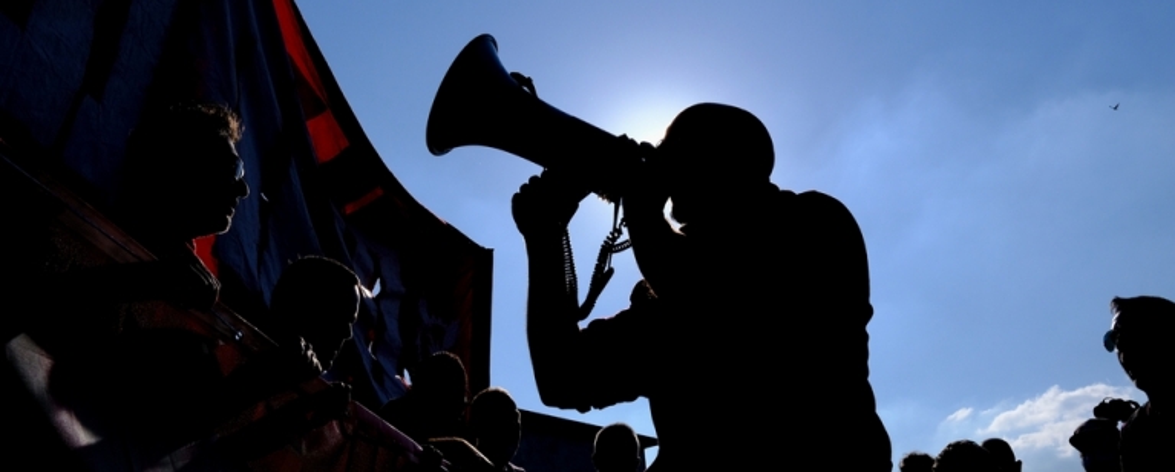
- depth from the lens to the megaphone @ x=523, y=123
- The scene depth at the megaphone @ x=523, y=123 is 140.8 cm.
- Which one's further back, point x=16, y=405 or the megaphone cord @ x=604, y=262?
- In this photo, of point x=16, y=405 and the megaphone cord @ x=604, y=262, the more distant one is the megaphone cord @ x=604, y=262.
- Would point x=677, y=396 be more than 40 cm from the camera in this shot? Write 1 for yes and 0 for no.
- 1
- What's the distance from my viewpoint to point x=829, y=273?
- From the lens, point x=829, y=273 is about 89.9 cm away.
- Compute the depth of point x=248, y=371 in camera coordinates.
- The distance from the camera to point x=248, y=371 is 95.3 cm.
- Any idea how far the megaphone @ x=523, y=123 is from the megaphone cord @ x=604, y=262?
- The segment joining the megaphone @ x=523, y=123 and the megaphone cord @ x=604, y=262 has a length of 28.6 cm.
